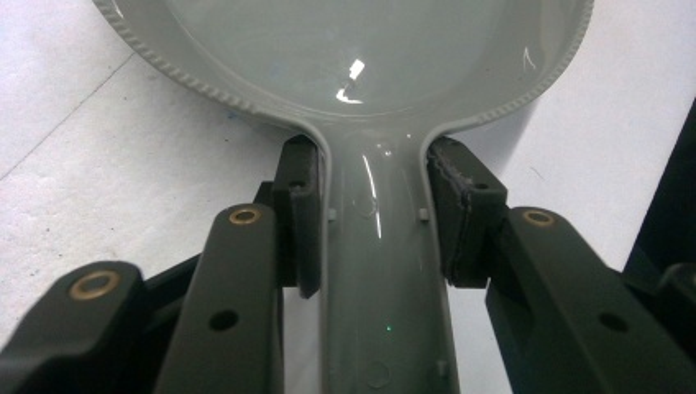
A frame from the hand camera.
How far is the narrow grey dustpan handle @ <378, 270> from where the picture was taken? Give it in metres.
Depth: 0.086 m.

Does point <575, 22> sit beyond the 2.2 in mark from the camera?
yes

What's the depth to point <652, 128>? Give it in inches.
Estimated at 6.2 in.

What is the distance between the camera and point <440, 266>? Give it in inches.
Depth: 3.4 in.

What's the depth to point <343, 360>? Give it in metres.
That's 0.077 m.

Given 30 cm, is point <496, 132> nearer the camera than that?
yes

